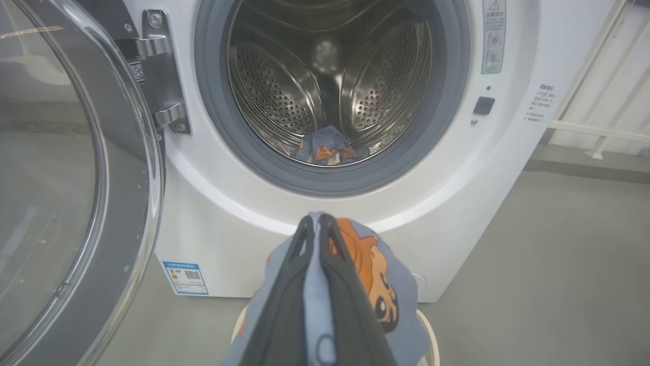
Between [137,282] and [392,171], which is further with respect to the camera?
[392,171]

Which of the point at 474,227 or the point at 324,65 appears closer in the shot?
the point at 474,227

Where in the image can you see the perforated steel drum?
(274, 91)

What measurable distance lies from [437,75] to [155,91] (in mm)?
328

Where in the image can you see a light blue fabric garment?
[374, 274]

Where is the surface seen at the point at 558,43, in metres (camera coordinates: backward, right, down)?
(-0.258, 0.256, -0.147)

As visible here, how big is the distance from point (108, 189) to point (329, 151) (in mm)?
331

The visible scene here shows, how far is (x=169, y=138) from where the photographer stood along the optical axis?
1.059 ft

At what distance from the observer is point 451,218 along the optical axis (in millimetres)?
398

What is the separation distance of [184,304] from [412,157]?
54.2 cm

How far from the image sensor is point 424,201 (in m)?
0.394

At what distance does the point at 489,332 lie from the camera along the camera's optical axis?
511 mm

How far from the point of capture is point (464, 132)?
13.18 inches

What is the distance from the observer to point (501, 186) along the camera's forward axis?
365 millimetres

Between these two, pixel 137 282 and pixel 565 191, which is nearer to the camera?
pixel 137 282

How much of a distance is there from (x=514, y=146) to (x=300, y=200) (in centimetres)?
30.9

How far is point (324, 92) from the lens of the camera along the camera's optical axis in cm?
61.4

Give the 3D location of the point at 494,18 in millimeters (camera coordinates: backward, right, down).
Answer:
(-258, 182, -170)

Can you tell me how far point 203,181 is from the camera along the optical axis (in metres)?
0.366
